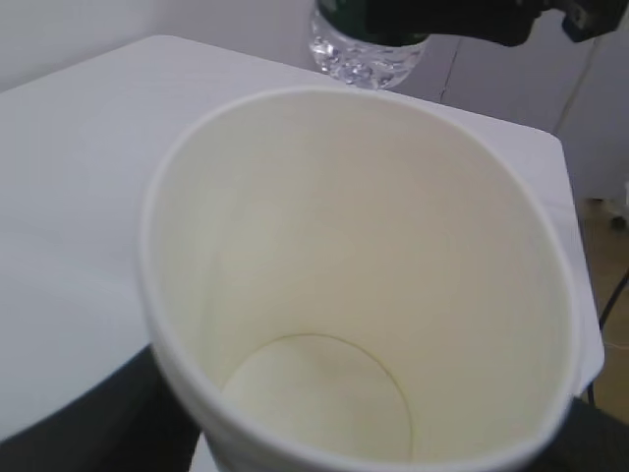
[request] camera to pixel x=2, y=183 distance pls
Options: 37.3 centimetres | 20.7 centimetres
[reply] 37.3 centimetres
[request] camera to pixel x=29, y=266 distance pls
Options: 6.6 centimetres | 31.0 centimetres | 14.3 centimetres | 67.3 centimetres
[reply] 31.0 centimetres
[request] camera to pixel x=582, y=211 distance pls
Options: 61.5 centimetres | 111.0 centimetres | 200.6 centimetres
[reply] 200.6 centimetres
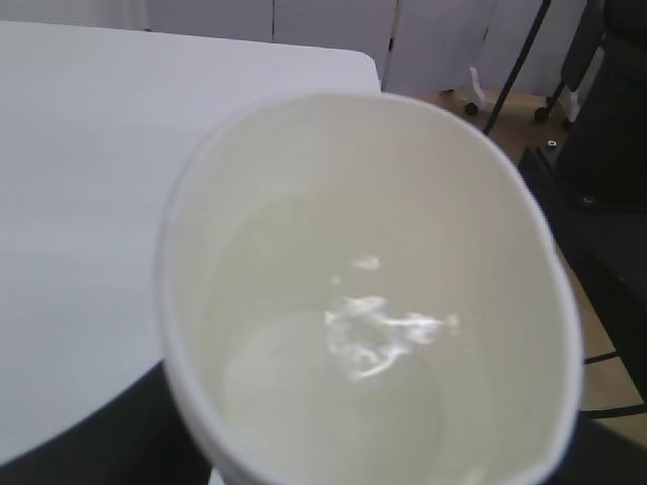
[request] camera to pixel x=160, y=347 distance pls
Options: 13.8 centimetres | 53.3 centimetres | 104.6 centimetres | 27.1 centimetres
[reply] 27.1 centimetres
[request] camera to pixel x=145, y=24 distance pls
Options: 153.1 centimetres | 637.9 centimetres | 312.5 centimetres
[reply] 153.1 centimetres
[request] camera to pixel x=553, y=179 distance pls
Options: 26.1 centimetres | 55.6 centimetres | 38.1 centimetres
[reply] 38.1 centimetres
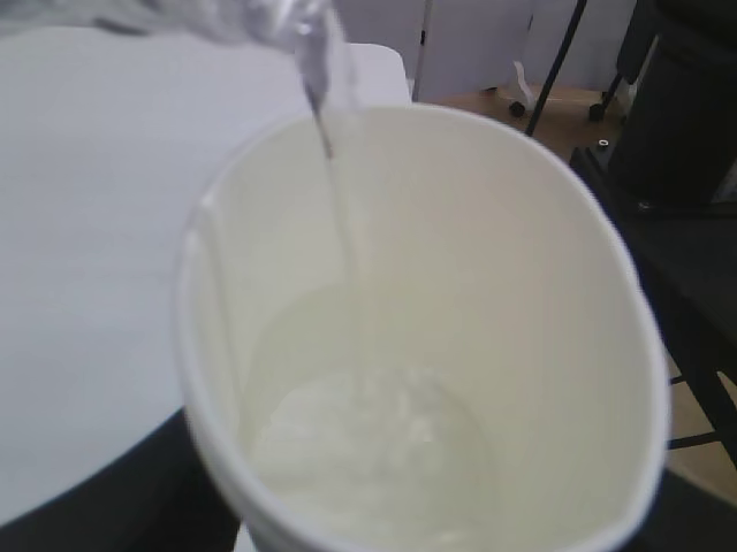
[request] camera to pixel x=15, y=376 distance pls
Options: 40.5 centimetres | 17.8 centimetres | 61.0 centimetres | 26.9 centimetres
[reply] 26.9 centimetres
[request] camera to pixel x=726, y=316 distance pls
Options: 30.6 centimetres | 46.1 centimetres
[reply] 30.6 centimetres
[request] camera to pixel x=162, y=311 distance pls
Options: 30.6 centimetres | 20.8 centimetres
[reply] 30.6 centimetres
